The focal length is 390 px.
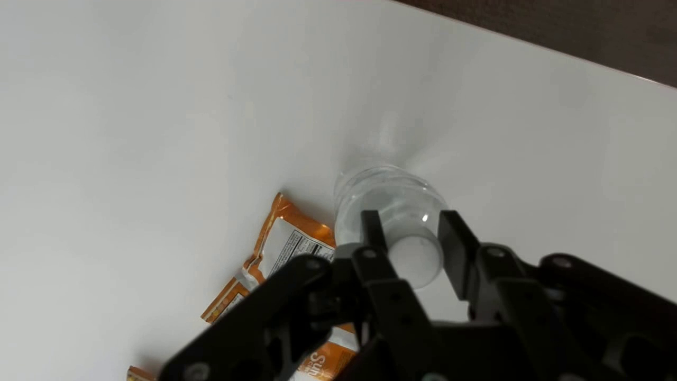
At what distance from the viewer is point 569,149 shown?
356 mm

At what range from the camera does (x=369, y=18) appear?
34.0 cm

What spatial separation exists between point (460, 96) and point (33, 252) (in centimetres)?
42.5

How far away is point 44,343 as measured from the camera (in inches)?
15.07

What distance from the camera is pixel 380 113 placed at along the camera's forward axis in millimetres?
352

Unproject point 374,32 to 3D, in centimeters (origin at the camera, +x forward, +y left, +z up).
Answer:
(34.2, -3.0, 14.2)

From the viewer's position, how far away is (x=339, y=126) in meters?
0.35

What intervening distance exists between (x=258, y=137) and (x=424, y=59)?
0.17m

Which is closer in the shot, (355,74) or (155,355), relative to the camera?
(355,74)

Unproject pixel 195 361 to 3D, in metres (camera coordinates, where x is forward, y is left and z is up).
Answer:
(0.082, 0.031, -0.036)

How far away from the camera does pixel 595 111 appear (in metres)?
0.35

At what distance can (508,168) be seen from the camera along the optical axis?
35.9 centimetres

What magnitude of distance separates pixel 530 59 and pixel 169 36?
320 millimetres

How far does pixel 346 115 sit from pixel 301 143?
0.157 ft

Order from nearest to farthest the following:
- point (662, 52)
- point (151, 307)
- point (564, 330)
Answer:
point (564, 330) → point (151, 307) → point (662, 52)

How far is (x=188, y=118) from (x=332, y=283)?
0.935ft

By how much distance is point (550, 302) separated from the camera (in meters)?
0.09

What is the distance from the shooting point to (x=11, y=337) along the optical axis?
38.1cm

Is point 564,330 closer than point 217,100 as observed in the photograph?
Yes

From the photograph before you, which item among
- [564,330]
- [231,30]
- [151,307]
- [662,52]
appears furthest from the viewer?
[662,52]

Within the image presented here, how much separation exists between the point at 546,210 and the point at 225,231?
302mm

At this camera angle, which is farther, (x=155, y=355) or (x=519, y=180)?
(x=155, y=355)

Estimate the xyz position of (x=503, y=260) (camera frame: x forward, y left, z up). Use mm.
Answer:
(122, -51, -21)
